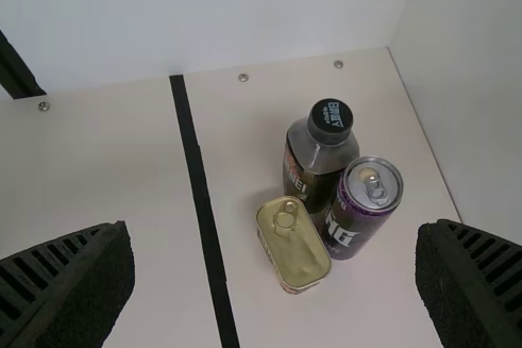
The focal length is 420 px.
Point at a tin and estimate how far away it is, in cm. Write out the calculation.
Location: (298, 254)
Opposite edges: (271, 200), (312, 284)
Span in the image = sqrt((312 - 271)^2 + (284 - 200)^2) = 93 px
Real span: about 10.2 cm
Distance from the camera = focal length * real span / span in the image = 420 * 10.2 / 93 = 46.1 cm
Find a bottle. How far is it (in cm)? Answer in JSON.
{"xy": [309, 164], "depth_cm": 40.3}
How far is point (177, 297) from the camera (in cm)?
45.6
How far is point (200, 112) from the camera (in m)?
0.548
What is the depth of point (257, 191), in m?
0.515
